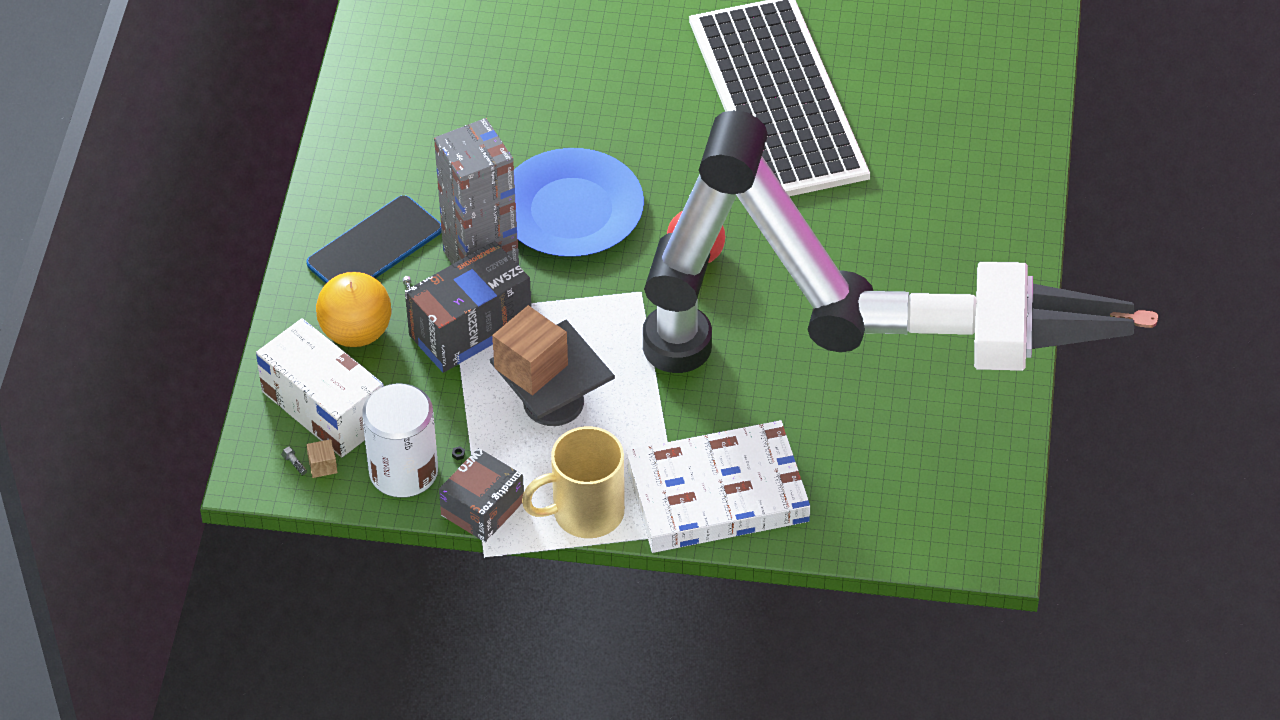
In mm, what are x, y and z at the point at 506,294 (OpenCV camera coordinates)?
(-146, -71, 3573)

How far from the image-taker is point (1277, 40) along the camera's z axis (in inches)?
195.97

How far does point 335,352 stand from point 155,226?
541 millimetres

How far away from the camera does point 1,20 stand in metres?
5.02

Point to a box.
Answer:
(466, 305)

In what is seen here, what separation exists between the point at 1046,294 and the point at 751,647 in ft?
3.36

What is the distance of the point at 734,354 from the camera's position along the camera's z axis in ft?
11.85

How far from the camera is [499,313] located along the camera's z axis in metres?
3.59

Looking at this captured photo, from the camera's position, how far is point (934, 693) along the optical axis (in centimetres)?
424.1

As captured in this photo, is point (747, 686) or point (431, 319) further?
point (747, 686)

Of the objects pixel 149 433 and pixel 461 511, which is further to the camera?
pixel 149 433

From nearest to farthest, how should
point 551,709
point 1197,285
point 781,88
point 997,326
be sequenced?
point 997,326 → point 781,88 → point 551,709 → point 1197,285

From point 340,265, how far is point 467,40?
1.259 ft

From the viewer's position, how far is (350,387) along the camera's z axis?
349.6 cm

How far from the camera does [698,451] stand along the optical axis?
3490 mm

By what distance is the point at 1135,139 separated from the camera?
4.85 meters

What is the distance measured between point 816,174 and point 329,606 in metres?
1.00

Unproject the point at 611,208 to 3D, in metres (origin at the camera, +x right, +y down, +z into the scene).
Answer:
(-0.033, -0.173, 3.742)

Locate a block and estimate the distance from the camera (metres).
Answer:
[530,350], 3.460 metres
